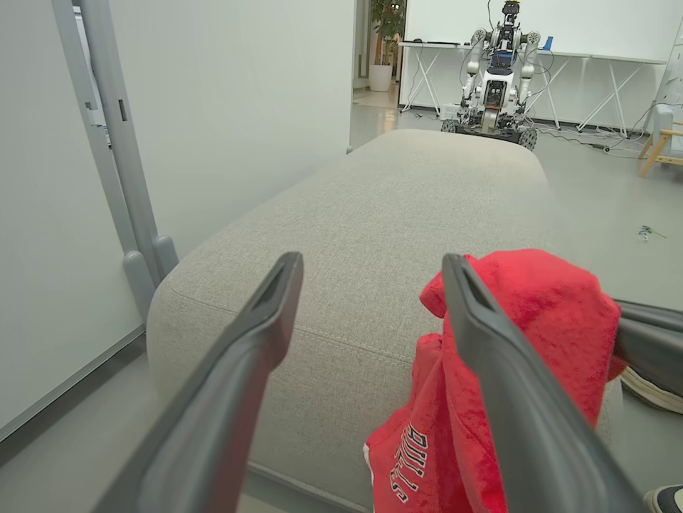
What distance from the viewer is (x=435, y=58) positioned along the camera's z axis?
3.379 metres

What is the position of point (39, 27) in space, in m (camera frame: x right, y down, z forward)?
(-0.401, -0.303, 0.447)

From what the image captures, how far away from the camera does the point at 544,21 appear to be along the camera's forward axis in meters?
2.761

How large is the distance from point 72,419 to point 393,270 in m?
0.630

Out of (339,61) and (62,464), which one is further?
(339,61)

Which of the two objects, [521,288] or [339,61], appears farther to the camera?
[339,61]

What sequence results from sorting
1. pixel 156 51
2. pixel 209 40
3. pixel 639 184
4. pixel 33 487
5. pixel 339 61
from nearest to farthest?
1. pixel 33 487
2. pixel 156 51
3. pixel 209 40
4. pixel 339 61
5. pixel 639 184

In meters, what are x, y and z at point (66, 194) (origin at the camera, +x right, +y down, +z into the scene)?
(-0.418, -0.094, 0.537)

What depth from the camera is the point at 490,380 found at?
74mm

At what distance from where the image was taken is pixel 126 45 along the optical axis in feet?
1.831

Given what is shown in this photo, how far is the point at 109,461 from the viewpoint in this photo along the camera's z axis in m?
0.558

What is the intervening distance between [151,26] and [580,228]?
1491 mm

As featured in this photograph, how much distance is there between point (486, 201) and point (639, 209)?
4.698 ft

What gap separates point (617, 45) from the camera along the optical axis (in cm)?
255.7

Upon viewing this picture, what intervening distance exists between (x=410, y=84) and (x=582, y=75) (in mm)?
1635

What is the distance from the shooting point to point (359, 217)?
51.0cm

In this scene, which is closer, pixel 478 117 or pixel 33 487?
pixel 33 487

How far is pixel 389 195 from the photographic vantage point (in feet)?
1.915

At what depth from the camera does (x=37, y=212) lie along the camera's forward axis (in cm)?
50.5

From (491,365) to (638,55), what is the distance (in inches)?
148.74

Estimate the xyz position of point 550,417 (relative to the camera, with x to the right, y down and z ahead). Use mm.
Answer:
(36, 28, 58)

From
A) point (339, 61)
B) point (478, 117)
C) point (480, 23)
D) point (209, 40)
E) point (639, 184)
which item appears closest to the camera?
point (209, 40)

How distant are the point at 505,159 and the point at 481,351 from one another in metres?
0.873
